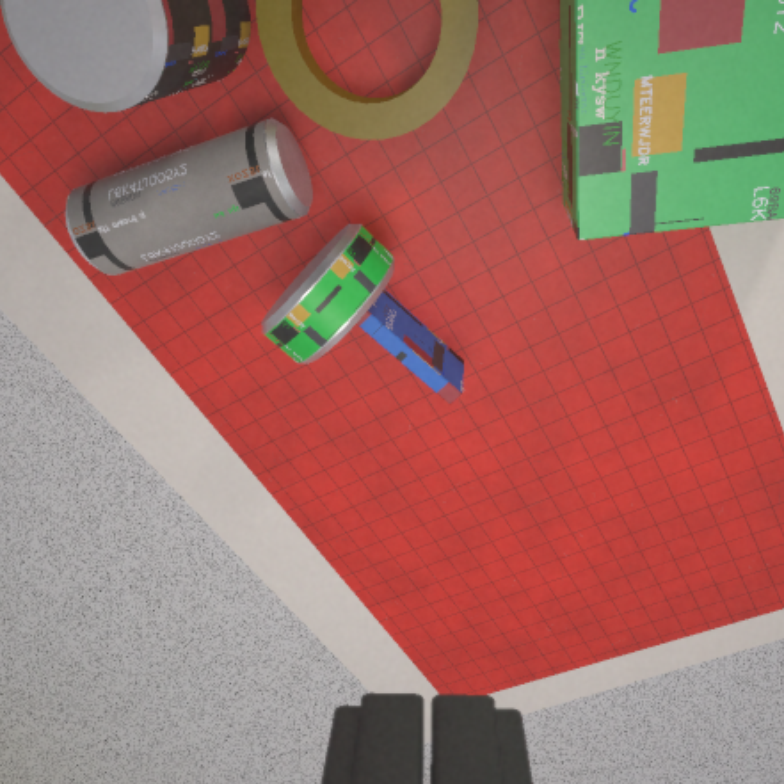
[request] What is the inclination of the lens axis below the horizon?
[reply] 60°
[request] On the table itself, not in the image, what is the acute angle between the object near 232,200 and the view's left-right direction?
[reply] 19°
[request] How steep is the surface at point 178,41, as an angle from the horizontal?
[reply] 90°
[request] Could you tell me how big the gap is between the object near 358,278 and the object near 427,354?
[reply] 4mm
